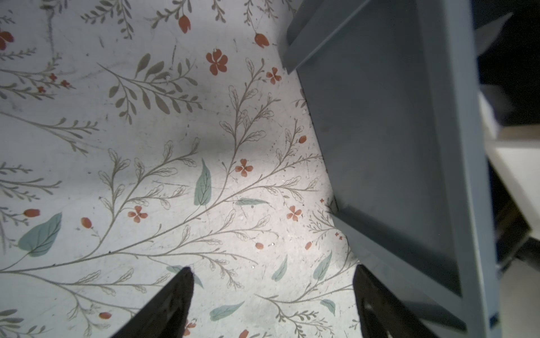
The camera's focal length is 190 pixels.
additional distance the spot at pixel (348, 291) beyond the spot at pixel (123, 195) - 2.6 in.
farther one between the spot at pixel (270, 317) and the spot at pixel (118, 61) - The spot at pixel (270, 317).
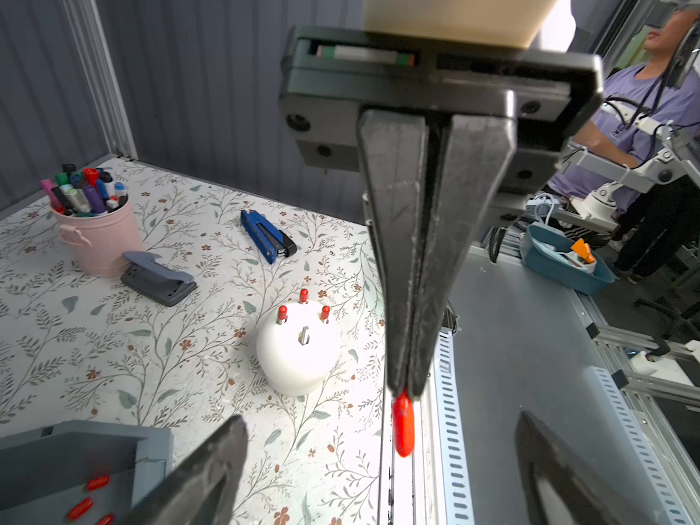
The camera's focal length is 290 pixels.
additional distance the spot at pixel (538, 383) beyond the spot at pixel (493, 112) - 18.0 in.
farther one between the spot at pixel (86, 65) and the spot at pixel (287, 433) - The spot at pixel (86, 65).
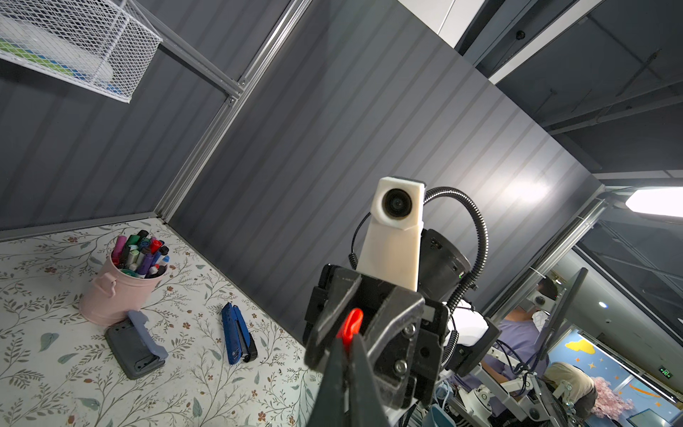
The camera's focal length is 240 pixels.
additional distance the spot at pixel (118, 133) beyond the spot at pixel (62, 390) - 7.2 in.
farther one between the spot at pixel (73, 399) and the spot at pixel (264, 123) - The spot at pixel (264, 123).
